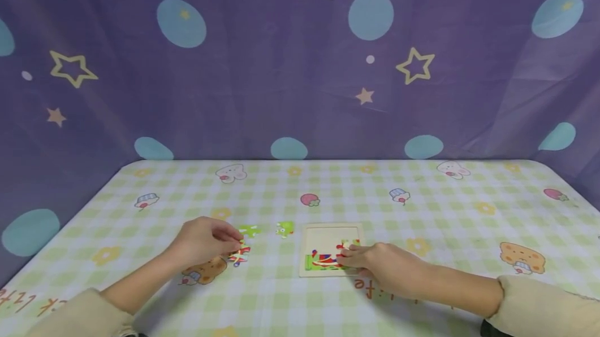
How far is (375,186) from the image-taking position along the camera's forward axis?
0.558 m

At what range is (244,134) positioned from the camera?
611 millimetres

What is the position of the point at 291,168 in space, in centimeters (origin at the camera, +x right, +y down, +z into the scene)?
(-1.9, 0.0, 62.7)

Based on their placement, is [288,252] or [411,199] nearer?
[288,252]

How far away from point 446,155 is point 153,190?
654 millimetres

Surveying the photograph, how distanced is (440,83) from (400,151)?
18.4cm

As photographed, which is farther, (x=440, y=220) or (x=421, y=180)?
(x=421, y=180)

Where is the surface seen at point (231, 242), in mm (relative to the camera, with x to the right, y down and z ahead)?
(-108, 132, 438)

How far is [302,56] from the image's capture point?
487 millimetres

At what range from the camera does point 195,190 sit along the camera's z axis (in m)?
0.579

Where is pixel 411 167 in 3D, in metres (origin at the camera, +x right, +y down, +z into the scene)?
(0.261, -0.002, 0.607)

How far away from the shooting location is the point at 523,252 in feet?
1.320

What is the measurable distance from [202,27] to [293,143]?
28.2cm

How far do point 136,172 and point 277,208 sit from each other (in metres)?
0.346

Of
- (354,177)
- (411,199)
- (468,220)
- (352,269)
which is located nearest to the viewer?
(352,269)

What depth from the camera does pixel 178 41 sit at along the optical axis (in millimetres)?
469

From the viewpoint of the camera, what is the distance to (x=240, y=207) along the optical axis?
532 millimetres

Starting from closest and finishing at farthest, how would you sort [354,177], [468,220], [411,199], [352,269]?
[352,269], [468,220], [411,199], [354,177]

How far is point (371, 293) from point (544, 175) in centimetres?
51.7

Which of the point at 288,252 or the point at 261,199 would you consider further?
the point at 261,199

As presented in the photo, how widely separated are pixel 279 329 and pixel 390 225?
0.841ft

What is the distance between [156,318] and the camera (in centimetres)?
36.5

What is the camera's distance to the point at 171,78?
20.83 inches
